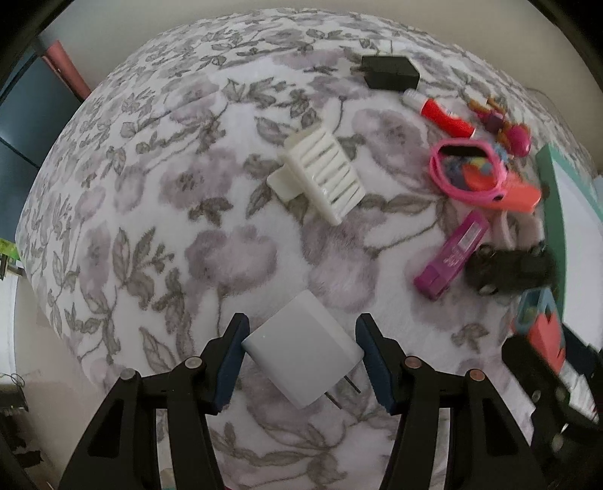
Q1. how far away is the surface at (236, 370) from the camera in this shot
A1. 9.1 centimetres.

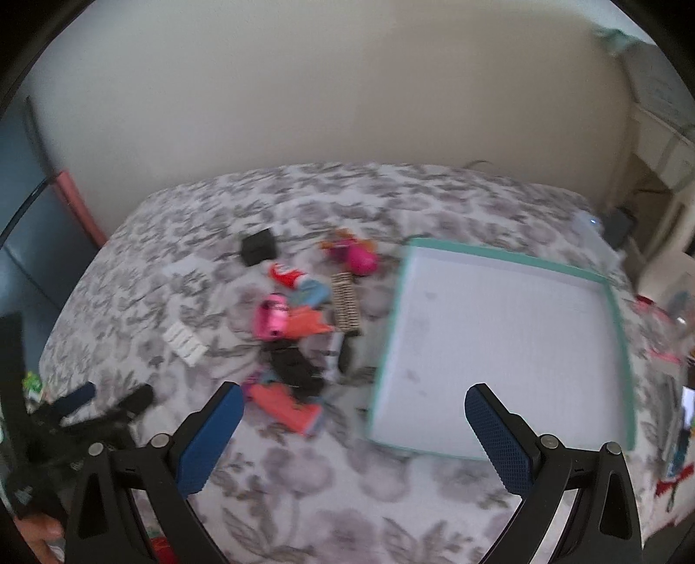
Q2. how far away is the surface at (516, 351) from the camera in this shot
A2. 24.1 centimetres.

